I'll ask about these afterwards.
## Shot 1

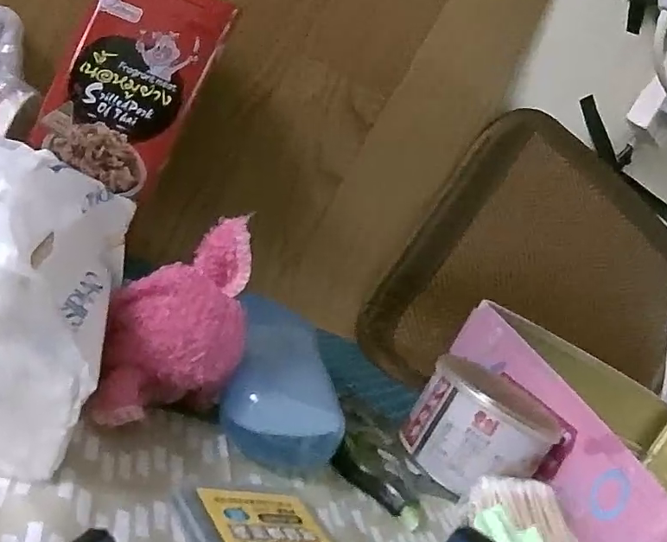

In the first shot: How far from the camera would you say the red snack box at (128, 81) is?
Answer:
35.7 cm.
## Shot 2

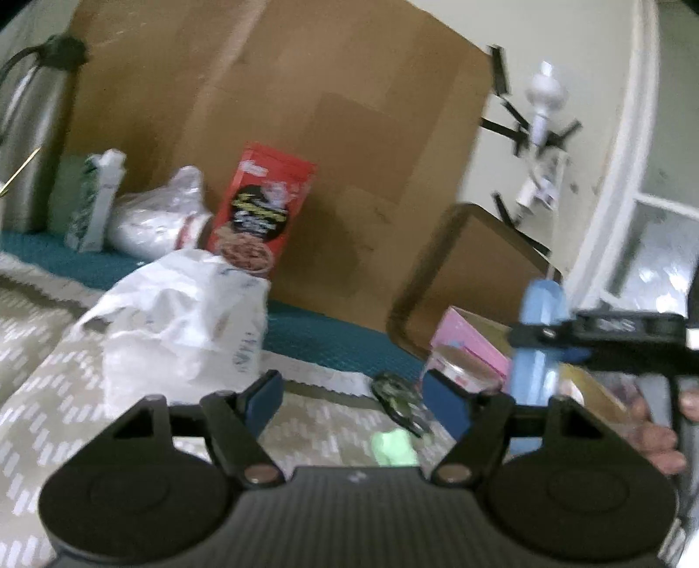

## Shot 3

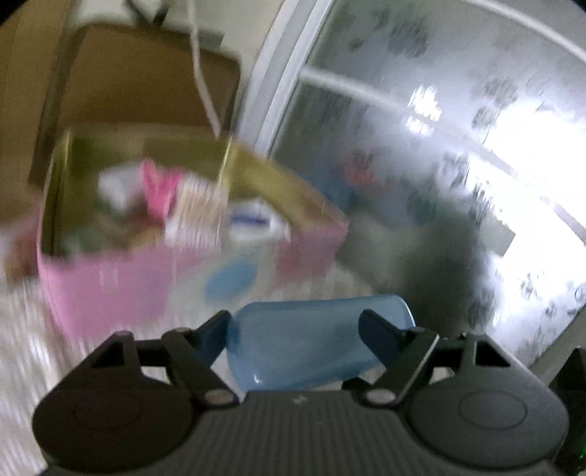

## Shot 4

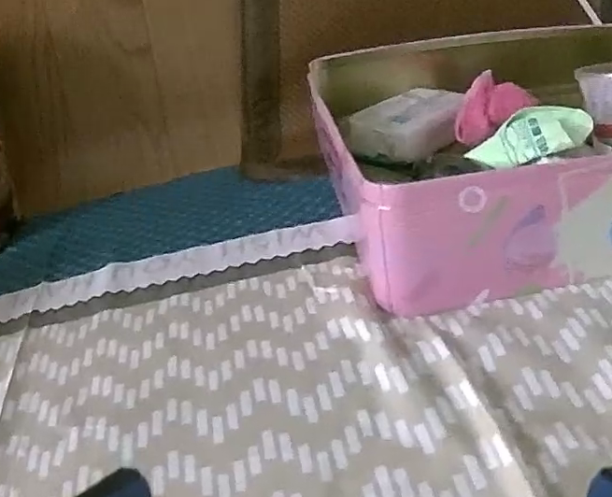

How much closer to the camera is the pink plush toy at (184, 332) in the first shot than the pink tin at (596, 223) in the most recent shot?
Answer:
8.1 cm.
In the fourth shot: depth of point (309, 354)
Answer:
31.7 cm.
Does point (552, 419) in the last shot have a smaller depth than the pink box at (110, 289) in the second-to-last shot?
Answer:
Nope.
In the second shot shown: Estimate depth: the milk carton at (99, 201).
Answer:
28.1 cm.
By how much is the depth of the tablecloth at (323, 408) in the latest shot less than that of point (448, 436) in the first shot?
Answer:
4.4 cm.
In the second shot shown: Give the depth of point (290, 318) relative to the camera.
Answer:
39.6 cm.
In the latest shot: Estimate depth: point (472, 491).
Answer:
23.1 cm.
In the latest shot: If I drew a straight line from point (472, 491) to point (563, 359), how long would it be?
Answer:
8.3 cm.
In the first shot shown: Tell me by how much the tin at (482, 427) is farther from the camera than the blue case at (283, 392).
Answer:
6.0 cm.
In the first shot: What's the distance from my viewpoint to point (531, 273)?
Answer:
58.7 cm.
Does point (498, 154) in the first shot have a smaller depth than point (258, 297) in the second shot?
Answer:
Nope.
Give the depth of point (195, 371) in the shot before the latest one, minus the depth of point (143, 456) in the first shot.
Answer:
-15.5 cm.
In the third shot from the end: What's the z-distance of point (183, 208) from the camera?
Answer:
36.0 cm.
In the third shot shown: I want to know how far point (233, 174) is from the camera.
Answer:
45.9 cm.
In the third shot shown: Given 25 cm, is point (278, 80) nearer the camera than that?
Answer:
Nope.
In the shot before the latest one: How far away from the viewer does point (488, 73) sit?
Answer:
26.6 cm.
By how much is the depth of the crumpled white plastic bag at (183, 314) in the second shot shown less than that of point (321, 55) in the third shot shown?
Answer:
28.9 cm.
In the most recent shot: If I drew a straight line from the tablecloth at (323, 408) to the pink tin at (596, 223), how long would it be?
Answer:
16.0 cm.
